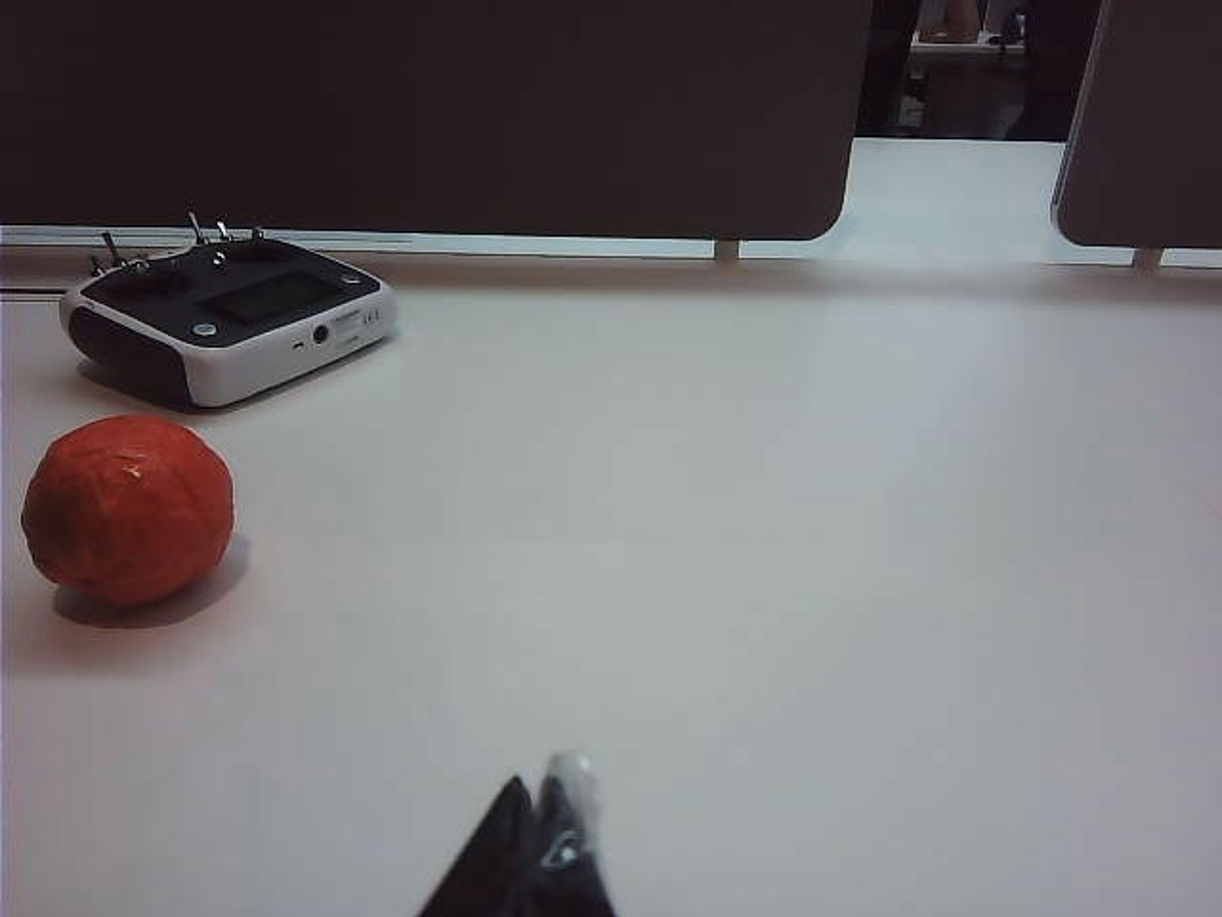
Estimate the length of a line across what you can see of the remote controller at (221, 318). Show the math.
Physical span ~ 15.8 cm
Edge pixels: (93, 269), (330, 361)
Apparent span = sqrt((330 - 93)**2 + (361 - 269)**2) = 254 px
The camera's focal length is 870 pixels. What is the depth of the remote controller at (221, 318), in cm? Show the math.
Depth = focal length * physical span / apparent span = 870 * 15.8 / 254 = 54.1 cm
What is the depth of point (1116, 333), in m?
0.68
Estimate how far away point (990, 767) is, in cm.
30.1
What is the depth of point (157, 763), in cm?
29.2
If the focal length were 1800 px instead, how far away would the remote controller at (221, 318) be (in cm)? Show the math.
Depth = focal length * physical span / apparent span = 1800 * 15.8 / 254 = 112.0 cm
